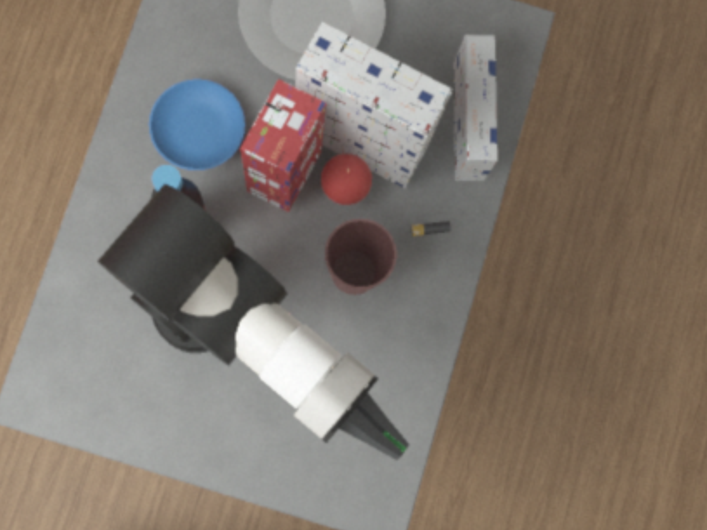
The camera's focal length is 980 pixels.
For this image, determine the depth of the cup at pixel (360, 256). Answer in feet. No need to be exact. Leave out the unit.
4
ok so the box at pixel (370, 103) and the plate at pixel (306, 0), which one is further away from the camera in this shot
plate
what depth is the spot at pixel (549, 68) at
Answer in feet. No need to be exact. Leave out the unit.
7
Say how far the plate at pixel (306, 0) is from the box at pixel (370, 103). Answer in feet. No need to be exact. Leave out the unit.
1
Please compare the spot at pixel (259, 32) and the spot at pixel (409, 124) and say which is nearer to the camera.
spot at pixel (409, 124)
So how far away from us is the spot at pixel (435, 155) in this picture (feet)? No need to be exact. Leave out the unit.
4
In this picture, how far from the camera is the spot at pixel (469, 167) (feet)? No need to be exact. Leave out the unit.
4
